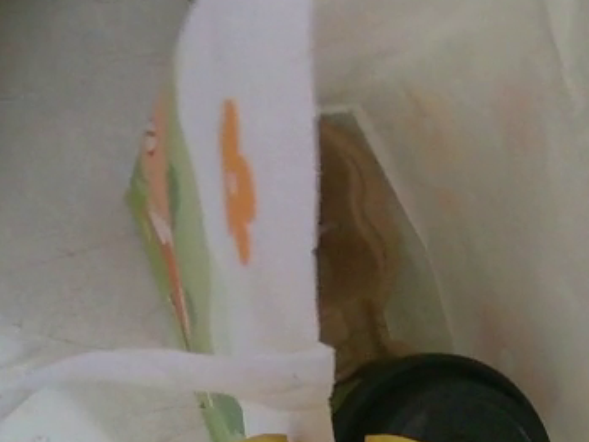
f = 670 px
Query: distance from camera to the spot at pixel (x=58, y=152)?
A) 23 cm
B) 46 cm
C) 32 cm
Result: C)
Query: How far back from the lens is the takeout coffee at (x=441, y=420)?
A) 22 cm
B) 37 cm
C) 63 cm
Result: A)
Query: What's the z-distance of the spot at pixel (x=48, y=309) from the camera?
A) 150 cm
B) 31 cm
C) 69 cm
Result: B)
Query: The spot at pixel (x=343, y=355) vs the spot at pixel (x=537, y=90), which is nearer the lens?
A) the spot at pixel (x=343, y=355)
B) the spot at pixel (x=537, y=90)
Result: B)
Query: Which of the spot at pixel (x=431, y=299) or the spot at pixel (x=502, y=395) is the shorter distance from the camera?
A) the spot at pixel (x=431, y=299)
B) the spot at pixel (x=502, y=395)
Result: B)
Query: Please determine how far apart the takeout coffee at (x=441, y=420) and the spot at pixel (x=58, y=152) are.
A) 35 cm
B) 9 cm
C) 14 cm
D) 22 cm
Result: D)
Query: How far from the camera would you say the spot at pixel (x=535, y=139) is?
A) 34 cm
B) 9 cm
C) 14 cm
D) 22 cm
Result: D)
